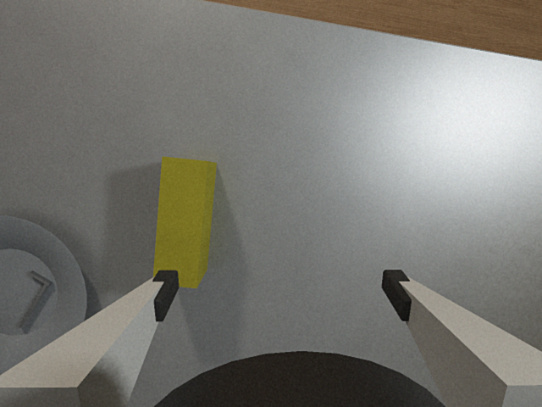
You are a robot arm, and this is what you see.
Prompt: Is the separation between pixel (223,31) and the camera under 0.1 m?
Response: No

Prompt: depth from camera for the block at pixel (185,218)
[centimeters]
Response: About 27.2 cm

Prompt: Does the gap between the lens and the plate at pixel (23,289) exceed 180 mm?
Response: Yes

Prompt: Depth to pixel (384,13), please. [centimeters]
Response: About 92.1 cm

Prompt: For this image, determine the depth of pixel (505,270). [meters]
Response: About 0.338 m

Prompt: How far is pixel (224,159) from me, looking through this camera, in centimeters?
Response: About 32.1 cm

